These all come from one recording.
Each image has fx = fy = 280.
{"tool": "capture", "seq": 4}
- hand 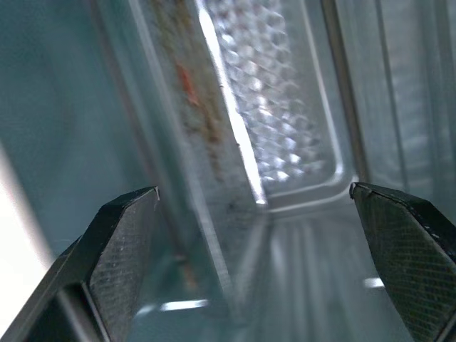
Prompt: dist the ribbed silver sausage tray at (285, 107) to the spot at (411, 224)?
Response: 255 millimetres

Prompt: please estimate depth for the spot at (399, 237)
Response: 76 millimetres

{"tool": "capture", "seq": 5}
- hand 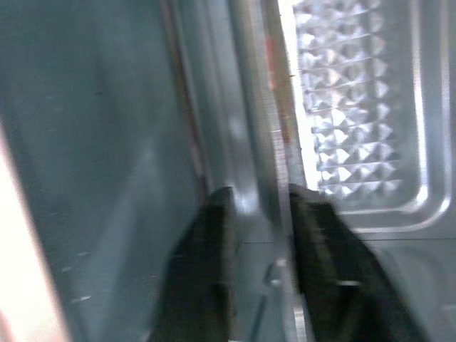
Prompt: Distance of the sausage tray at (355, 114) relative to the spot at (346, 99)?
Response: 14 millimetres

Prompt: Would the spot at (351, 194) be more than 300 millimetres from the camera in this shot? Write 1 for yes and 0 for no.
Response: 0

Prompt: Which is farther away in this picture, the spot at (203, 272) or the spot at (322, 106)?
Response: The spot at (322, 106)

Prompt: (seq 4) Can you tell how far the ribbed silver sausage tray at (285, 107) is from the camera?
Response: 308 millimetres

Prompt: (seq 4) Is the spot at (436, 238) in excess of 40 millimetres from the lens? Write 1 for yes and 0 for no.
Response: 1

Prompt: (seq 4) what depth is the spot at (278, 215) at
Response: 341 millimetres

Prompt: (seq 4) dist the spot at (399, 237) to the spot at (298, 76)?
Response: 249 millimetres

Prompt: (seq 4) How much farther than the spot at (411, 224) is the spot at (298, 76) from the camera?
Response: 226 millimetres

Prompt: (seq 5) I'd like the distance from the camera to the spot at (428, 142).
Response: 210 millimetres

